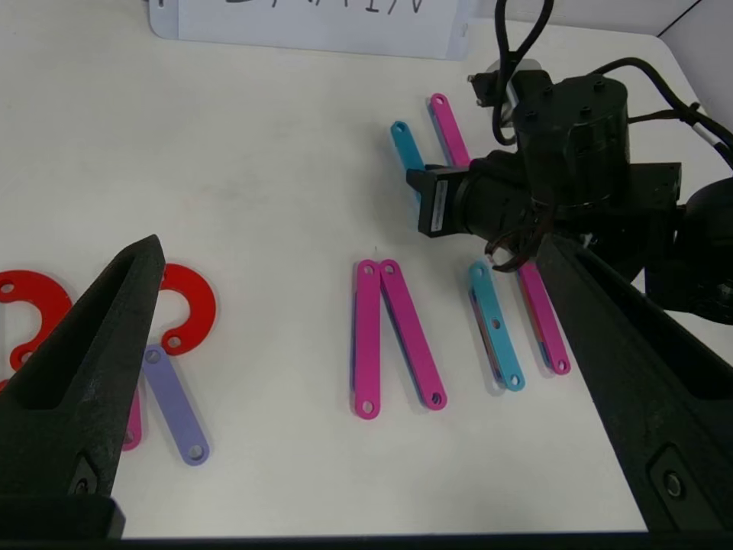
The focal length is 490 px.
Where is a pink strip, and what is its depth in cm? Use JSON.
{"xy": [367, 270], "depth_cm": 41.6}
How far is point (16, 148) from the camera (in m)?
0.368
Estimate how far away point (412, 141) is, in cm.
48.3
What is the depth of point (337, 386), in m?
0.378
